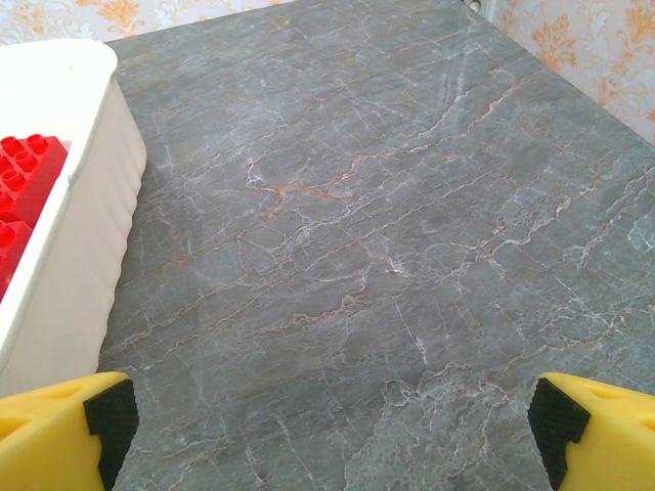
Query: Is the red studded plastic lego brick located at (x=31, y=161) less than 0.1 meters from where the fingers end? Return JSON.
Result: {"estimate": false}
